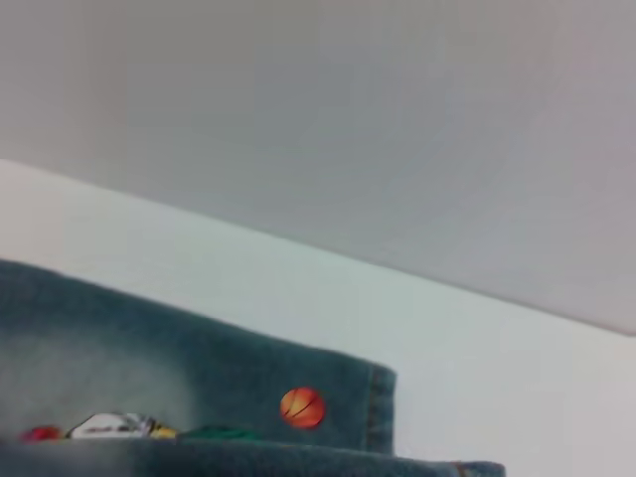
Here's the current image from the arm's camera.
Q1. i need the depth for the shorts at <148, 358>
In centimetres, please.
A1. 38.0 centimetres

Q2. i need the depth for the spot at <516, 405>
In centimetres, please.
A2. 40.9 centimetres

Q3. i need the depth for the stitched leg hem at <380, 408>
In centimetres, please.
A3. 37.9 centimetres

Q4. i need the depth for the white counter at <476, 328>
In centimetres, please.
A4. 45.9 centimetres

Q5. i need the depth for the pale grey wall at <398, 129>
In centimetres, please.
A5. 41.3 centimetres

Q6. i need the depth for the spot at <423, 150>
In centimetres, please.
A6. 41.9 centimetres

